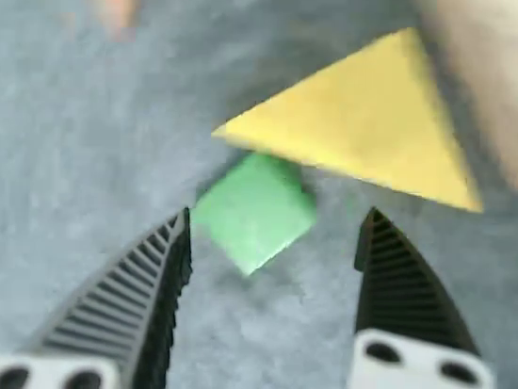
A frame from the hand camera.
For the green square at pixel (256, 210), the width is 4cm.
